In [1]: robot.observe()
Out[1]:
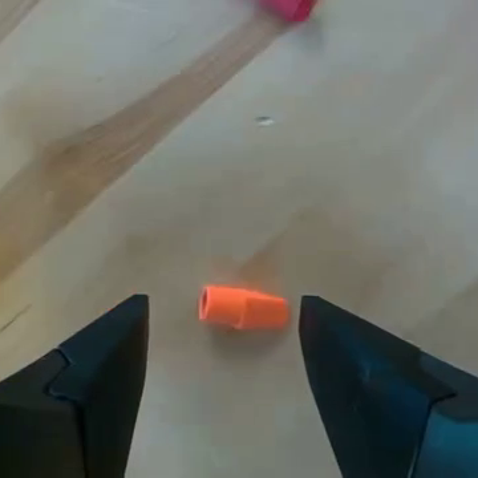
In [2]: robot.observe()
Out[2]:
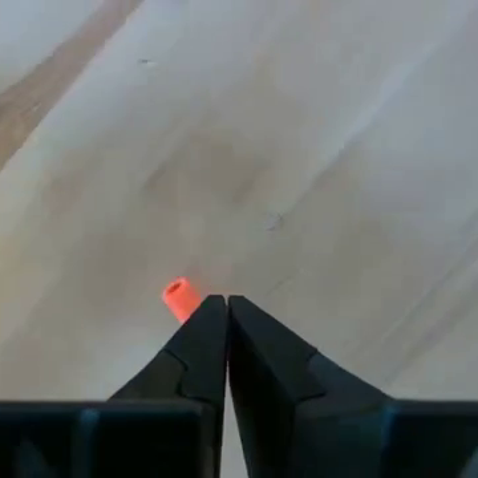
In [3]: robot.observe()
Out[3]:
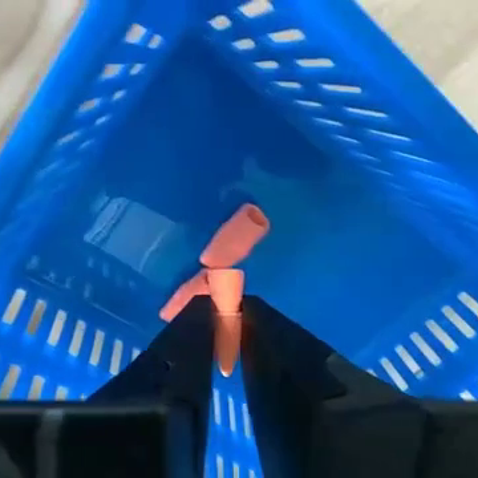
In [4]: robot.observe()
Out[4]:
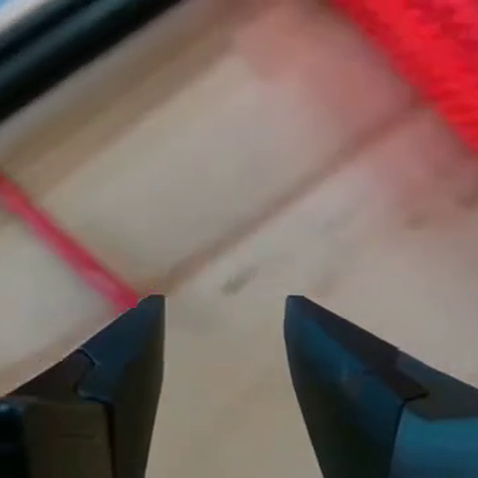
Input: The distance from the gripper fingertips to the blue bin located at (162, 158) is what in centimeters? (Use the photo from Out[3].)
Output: 4.8
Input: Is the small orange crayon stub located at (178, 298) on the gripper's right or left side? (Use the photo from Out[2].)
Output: left
